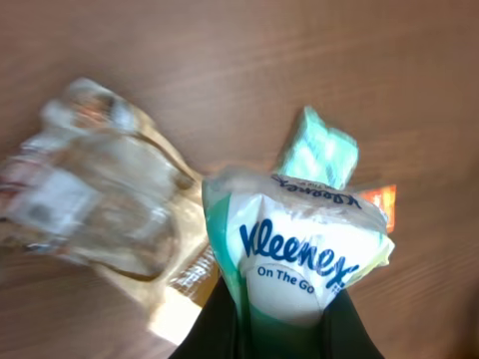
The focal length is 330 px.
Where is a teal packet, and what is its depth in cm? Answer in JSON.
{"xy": [299, 240], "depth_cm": 7.0}
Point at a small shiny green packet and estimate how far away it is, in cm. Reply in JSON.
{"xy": [319, 158], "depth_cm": 33.1}
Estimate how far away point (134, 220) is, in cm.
28.8
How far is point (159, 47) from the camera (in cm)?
29.1
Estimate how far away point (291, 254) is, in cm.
7.0
